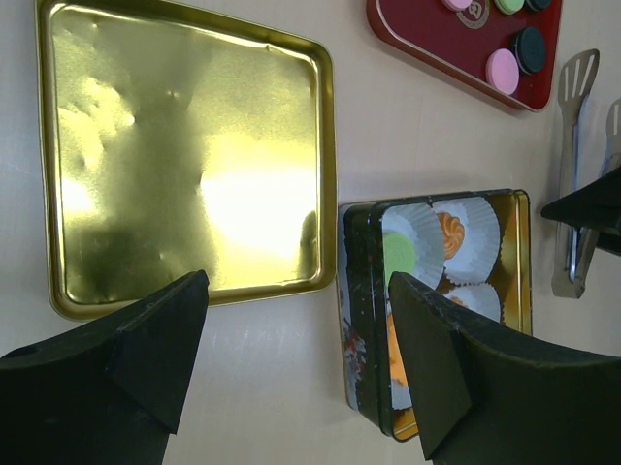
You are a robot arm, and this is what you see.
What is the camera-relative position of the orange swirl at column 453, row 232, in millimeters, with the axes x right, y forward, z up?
(122, 329, 5)
